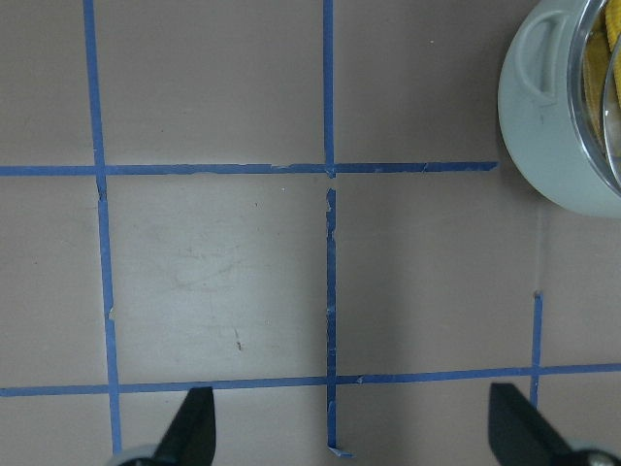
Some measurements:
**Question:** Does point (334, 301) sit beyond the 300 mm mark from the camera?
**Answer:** yes

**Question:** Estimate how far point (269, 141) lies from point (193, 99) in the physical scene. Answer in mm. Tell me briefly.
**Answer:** Somewhere around 87 mm.

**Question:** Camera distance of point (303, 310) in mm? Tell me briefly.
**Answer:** Roughly 497 mm from the viewpoint.

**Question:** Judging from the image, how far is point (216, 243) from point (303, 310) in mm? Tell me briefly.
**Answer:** ~120 mm

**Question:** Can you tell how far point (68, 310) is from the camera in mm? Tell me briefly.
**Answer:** Close to 479 mm.

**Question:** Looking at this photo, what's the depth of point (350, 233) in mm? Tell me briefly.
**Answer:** 490 mm.

